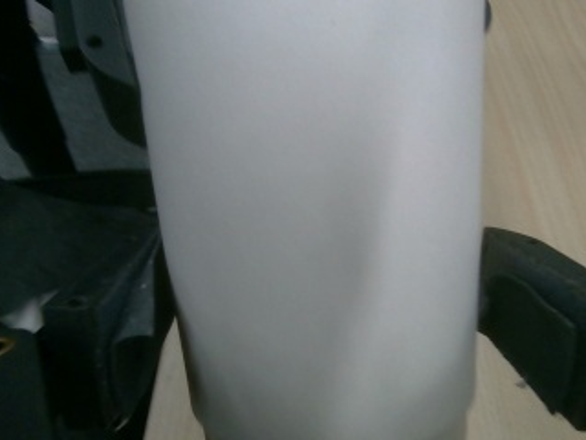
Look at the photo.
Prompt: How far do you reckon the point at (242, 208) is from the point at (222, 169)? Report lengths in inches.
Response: 0.3

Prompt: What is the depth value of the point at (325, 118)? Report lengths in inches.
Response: 2.4

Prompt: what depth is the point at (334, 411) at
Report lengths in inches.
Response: 2.8

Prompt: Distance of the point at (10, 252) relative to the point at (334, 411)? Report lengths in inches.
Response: 12.0

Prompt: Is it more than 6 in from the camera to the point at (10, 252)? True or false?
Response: true

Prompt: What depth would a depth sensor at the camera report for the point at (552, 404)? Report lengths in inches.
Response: 2.8

